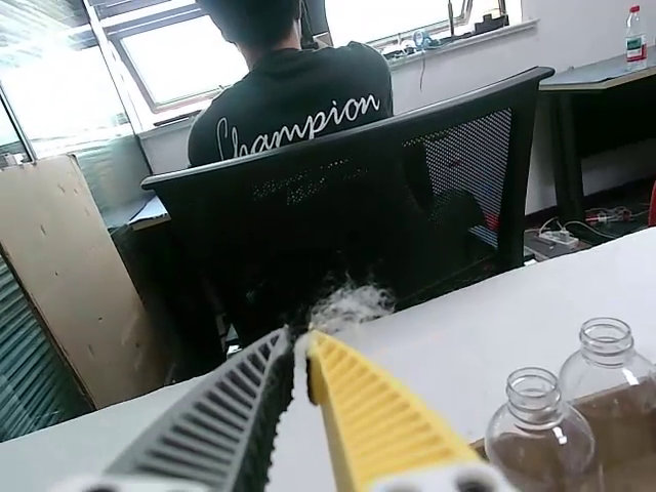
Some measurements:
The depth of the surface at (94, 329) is 1085 mm.
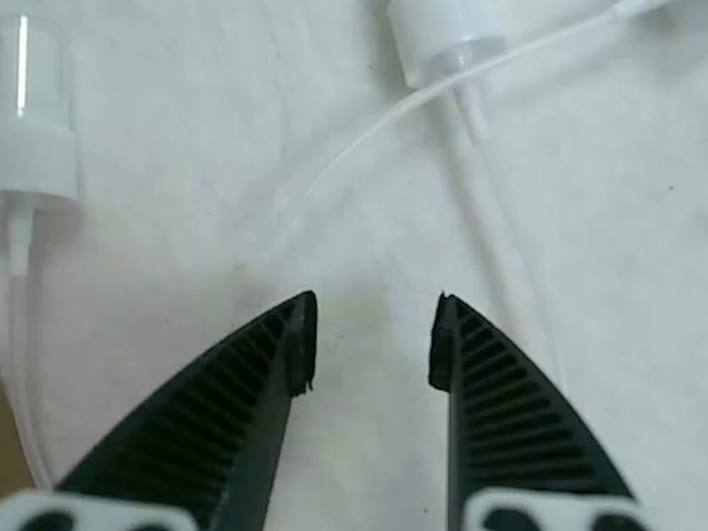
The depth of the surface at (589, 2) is 150 mm.
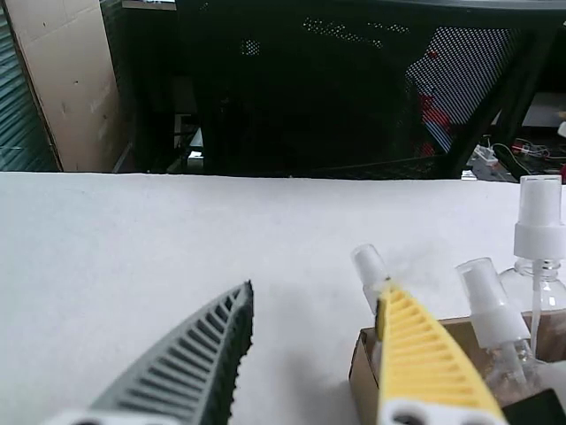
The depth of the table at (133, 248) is 348 mm.
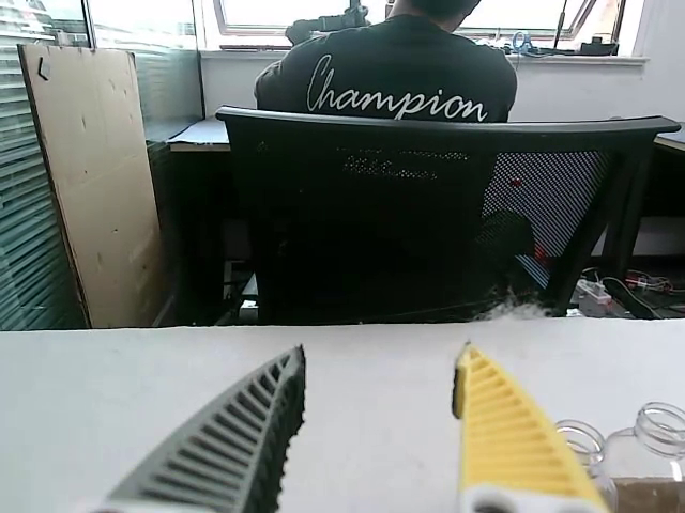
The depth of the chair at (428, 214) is 556 mm.
